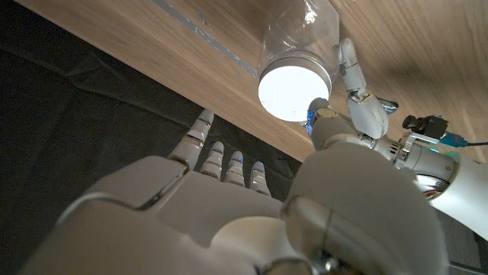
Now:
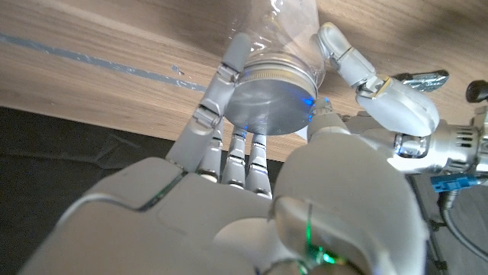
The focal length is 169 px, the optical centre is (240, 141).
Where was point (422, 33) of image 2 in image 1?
[394, 72]
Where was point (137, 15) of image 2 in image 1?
out of view
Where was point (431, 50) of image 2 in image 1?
[394, 85]
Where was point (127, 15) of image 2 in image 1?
out of view
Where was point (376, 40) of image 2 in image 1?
[368, 63]
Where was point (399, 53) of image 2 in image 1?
[377, 79]
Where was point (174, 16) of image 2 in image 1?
out of view
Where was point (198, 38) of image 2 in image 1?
out of view
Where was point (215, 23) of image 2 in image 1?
out of view
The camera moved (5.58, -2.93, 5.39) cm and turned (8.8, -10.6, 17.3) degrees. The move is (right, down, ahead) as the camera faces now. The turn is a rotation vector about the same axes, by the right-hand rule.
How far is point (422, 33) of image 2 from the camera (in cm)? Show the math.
Same point in image 1: (394, 72)
Lens distortion: small, but non-square pixels can throw off triangulation
Estimated depth ~ 18.1 cm
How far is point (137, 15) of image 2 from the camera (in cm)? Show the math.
Same point in image 1: out of view, so can't triangulate
Estimated depth ~ 18.7 cm
